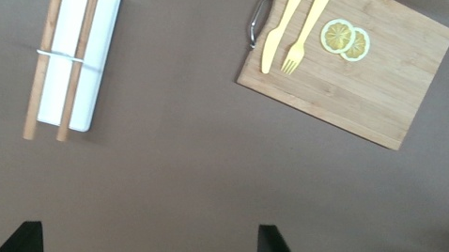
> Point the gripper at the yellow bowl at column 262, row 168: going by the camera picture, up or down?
I don't see the yellow bowl anywhere in the frame.
